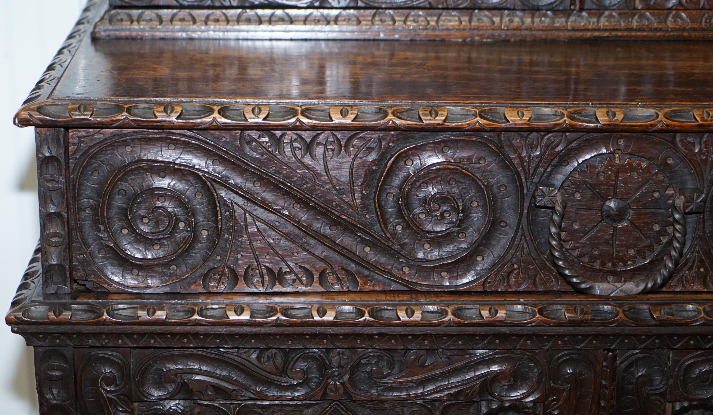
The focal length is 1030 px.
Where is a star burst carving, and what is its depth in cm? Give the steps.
Position in the image: (616, 212)
Edges: (589, 263), (644, 159)
Apparent size = √((644 − 589)² + (263 − 159)²) = 118 px
Physical size ≈ 13.0 cm
Distance = focal length × physical size ÷ apparent size = 1030 × 13.0 ÷ 118 = 113.5 cm
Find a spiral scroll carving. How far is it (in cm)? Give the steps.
Position in the image: (458, 377)
Edges: (351, 379), (542, 376)
Apparent size = √((542 − 351)² + (379 − 376)²) = 191 px
Physical size ≈ 22.0 cm
Distance = focal length × physical size ÷ apparent size = 1030 × 22.0 ÷ 191 = 118.6 cm
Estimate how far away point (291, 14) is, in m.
1.399
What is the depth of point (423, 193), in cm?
113.9
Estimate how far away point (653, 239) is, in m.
1.146
